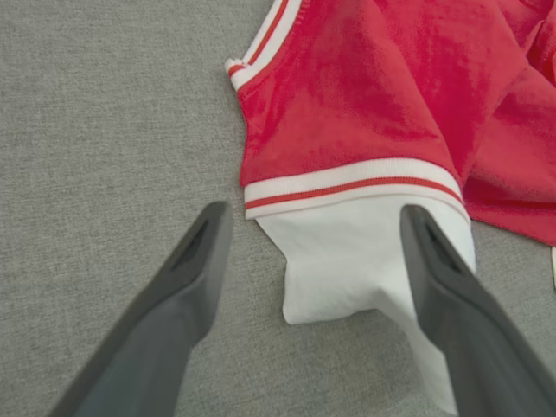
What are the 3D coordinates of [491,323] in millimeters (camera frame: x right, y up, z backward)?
(35, -19, -68)

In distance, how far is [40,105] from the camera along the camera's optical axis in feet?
0.645

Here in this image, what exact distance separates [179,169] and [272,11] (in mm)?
116

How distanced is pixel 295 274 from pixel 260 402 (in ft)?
0.184

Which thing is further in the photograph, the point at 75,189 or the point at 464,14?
the point at 464,14

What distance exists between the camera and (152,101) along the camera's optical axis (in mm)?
214

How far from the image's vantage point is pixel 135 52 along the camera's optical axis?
0.223 m

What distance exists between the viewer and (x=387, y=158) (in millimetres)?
179

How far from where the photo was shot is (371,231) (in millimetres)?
177

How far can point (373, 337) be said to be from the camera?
0.209m

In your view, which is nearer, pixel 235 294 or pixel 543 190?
pixel 235 294

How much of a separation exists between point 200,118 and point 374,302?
0.411ft

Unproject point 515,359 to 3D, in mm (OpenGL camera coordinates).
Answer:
(36, -23, -62)

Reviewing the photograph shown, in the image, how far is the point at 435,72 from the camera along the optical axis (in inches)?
8.46

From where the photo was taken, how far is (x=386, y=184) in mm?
175

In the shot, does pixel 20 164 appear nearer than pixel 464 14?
Yes

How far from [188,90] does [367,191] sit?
4.36 inches

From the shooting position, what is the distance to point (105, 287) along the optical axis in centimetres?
17.7

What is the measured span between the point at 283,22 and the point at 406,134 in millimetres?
110

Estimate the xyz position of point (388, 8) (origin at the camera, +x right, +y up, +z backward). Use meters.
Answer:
(0.060, 0.108, -0.219)

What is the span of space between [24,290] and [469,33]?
0.786 feet
